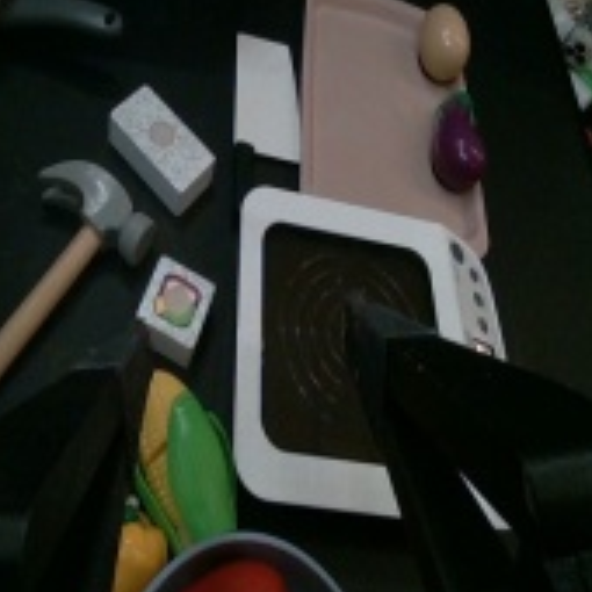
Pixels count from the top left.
Q: Give the depth of the hammer near column 50, row 287 relative to the camera.
Options: 0.190 meters | 0.303 meters
A: 0.303 meters
Q: how far away is the purple ball near column 457, row 148 from the camera in this shot
Options: 0.435 meters | 0.148 meters | 0.086 meters | 0.254 meters
A: 0.435 meters
Q: Which is nearer in depth, pixel column 461, row 203 or pixel column 165, row 283?
Options: pixel column 461, row 203 | pixel column 165, row 283
A: pixel column 165, row 283
Q: Does pixel column 19, row 47 appear deeper in the image than pixel column 95, row 287?
Options: No | Yes
A: Yes
Q: From the camera, how far is pixel column 12, row 120?
Options: 0.215 meters | 0.358 meters
A: 0.358 meters
Q: Is the camera more than 0.9 meters away from pixel column 210, row 53?
Options: No | Yes
A: No
